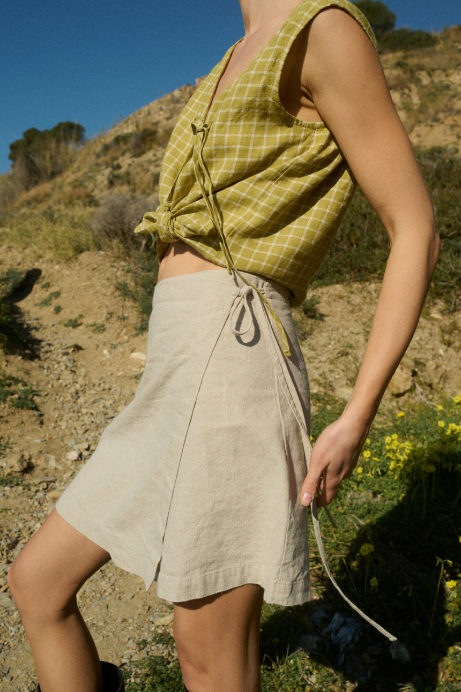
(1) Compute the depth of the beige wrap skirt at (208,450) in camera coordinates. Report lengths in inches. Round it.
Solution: 28 inches
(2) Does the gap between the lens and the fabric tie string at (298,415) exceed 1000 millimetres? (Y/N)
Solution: N
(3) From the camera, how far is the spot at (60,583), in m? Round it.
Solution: 0.81 metres
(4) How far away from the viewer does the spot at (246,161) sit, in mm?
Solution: 762 millimetres
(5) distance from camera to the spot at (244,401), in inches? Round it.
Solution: 29 inches
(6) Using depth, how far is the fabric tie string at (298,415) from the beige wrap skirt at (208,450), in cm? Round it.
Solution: 13 centimetres
